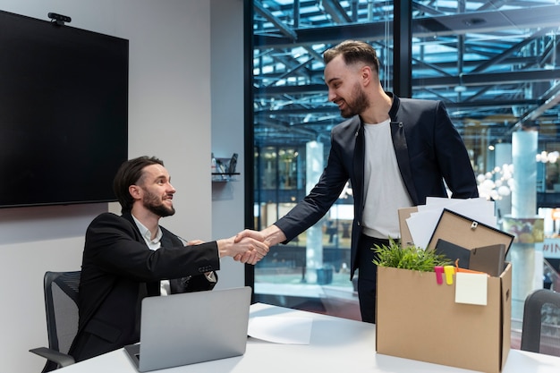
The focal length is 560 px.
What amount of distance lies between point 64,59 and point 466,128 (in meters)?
2.34

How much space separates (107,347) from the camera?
6.40 ft

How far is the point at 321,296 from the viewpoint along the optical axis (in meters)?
4.11

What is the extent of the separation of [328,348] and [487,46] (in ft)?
8.17

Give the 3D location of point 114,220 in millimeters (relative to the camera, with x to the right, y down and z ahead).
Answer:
(-625, 128, 2111)

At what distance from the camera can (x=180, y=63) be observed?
3541 millimetres

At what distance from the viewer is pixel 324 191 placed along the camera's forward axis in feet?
7.90

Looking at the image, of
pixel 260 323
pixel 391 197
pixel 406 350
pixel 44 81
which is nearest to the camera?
pixel 406 350

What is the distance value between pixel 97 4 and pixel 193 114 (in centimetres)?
91

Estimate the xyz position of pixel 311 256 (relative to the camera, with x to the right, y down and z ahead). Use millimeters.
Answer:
(234, 514, 4133)

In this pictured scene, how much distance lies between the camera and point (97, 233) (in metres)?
2.07

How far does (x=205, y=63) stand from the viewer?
3742 millimetres

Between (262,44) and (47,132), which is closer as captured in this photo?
(47,132)

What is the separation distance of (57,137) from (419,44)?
226 cm

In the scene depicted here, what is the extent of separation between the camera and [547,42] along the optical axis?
3.23m

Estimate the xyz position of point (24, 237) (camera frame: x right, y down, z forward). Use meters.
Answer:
(-1.20, 0.24, 2.64)

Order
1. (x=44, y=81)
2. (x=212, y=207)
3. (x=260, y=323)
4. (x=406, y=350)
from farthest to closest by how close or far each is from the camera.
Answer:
(x=212, y=207) > (x=44, y=81) > (x=260, y=323) > (x=406, y=350)

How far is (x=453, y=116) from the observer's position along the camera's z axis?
3.51m

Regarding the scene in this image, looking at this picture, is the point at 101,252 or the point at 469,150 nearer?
the point at 101,252

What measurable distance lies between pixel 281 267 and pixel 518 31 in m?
2.28

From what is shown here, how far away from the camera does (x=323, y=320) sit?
1895mm

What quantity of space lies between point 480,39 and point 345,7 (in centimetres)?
97
